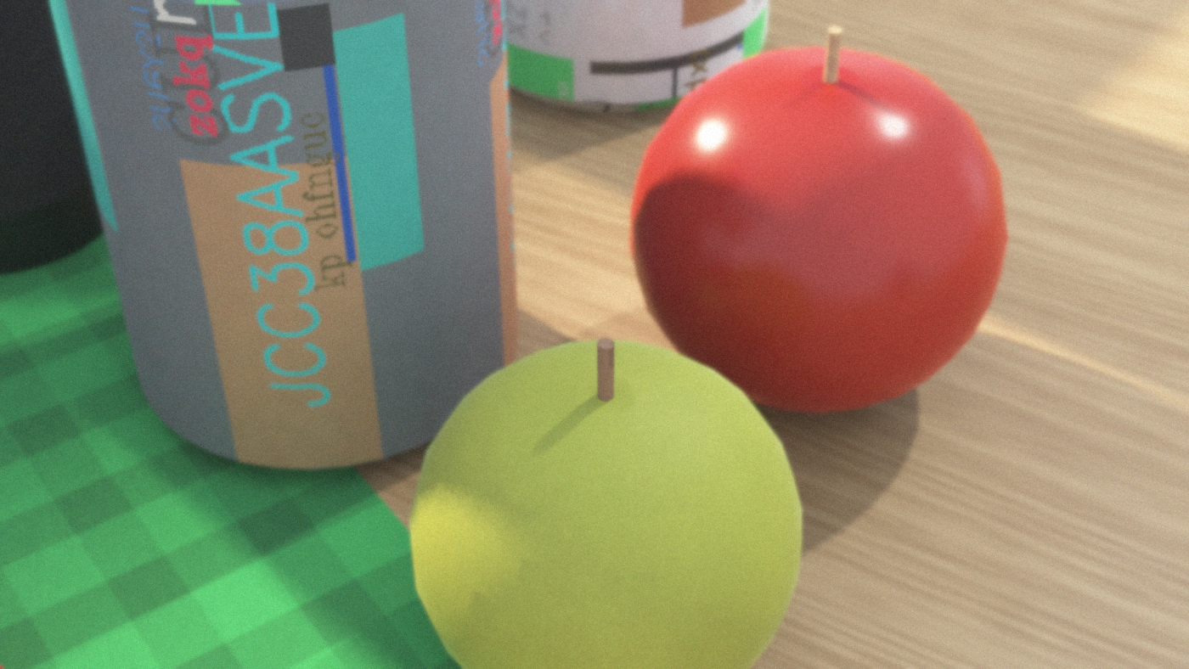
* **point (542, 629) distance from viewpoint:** 23.5 cm.
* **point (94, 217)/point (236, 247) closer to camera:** Point (236, 247).
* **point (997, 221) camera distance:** 30.0 cm.
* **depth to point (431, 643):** 28.1 cm.
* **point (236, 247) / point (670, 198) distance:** 7.8 cm.
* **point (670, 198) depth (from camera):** 29.8 cm.
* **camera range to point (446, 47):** 26.7 cm.
